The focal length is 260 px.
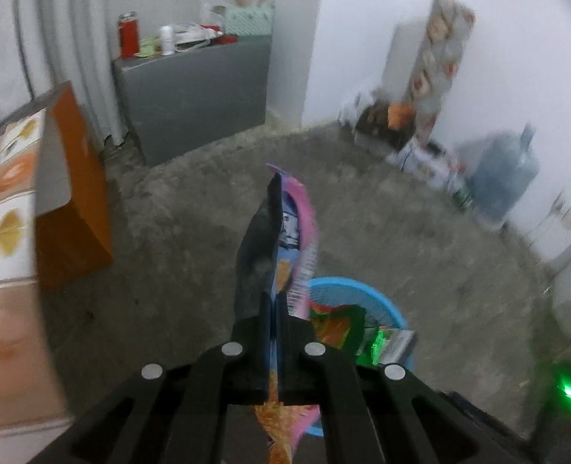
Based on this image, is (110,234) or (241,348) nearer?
(241,348)

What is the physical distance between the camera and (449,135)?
1008 millimetres

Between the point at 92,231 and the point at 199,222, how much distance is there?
0.320m

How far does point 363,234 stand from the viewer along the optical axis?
0.763 m

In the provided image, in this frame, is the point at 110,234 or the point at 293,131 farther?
the point at 293,131

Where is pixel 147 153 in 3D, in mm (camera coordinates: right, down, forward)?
(-494, -286, 792)

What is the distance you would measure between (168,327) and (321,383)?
0.571 meters

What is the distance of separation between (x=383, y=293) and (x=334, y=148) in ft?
2.131

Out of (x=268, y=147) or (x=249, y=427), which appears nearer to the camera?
(x=249, y=427)

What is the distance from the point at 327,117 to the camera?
3.819 feet

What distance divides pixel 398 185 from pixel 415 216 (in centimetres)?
16.1

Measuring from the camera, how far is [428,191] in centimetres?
95.0

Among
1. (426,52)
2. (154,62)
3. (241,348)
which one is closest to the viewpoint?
(241,348)

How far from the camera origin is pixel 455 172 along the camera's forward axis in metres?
0.907

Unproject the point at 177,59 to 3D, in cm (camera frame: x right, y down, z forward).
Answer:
(-33.1, -54.7, 61.9)

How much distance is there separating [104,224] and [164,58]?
21.09 inches

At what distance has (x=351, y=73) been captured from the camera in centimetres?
102.9

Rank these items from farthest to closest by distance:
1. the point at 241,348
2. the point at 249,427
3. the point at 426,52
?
the point at 426,52 → the point at 249,427 → the point at 241,348

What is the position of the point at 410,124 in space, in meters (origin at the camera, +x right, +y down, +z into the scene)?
(0.513, -0.436, 0.885)

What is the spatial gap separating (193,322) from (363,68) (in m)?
1.290

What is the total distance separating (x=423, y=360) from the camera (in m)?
0.532

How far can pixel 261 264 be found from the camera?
0.132 metres

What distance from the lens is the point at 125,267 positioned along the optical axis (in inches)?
23.55
